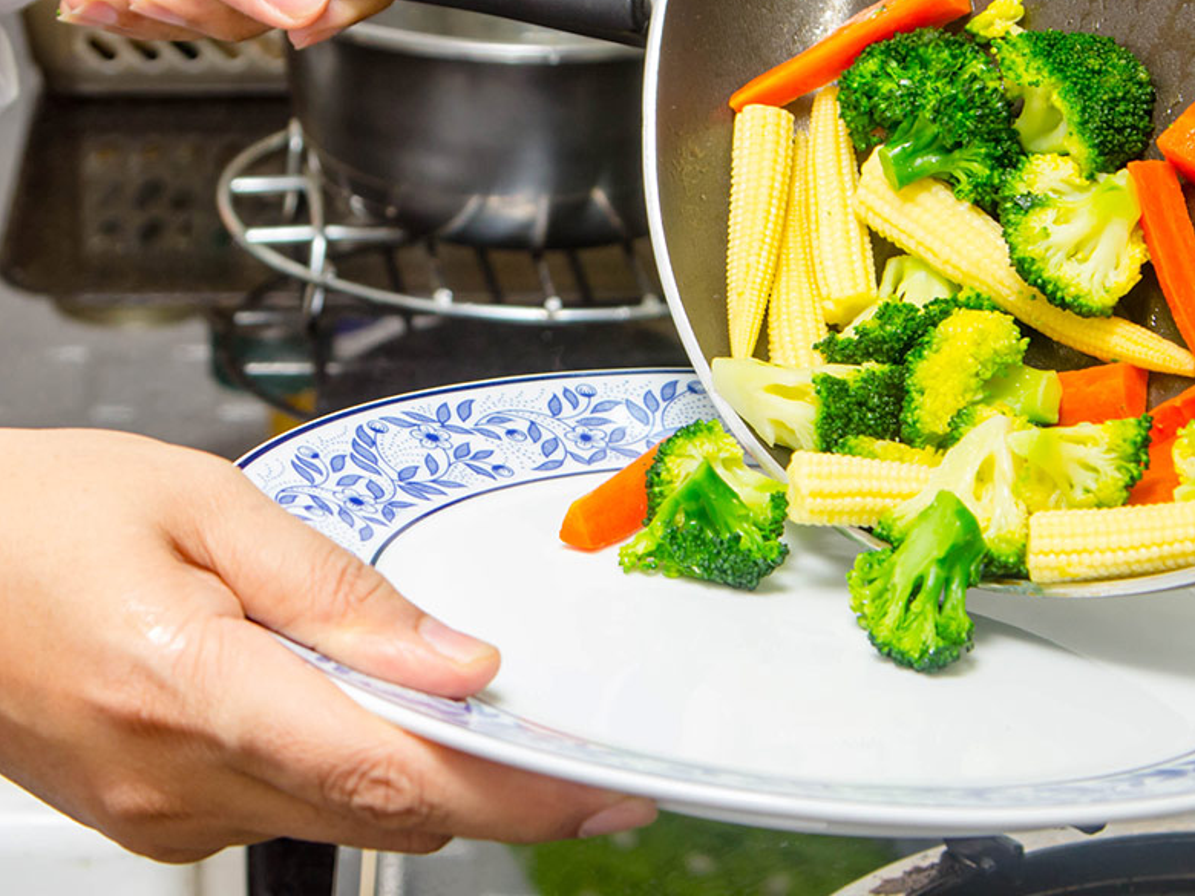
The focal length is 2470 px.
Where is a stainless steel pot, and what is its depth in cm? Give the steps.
Position in the image: (477, 127)
Endpoints: (288, 83), (641, 166)
Size in pixels = √((641 - 288)² + (166 - 83)²) = 363 px
Physical size ≈ 10.7 cm
Distance from the camera = focal length · physical size / size in pixels = 2470 · 10.7 / 363 = 72.8 cm
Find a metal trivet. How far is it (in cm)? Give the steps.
Position in the image: (411, 262)
Endpoints: (216, 198), (659, 316)
Size in pixels = √((659 - 216)² + (316 - 198)²) = 458 px
Physical size ≈ 15.3 cm
Distance from the camera = focal length · physical size / size in pixels = 2470 · 15.3 / 458 = 82.5 cm
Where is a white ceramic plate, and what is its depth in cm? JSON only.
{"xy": [811, 659], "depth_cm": 50.4}
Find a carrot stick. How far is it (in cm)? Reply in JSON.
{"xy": [857, 35], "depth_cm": 56.0}
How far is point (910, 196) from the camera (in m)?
0.558
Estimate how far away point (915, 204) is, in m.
0.556
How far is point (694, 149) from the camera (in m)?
0.559
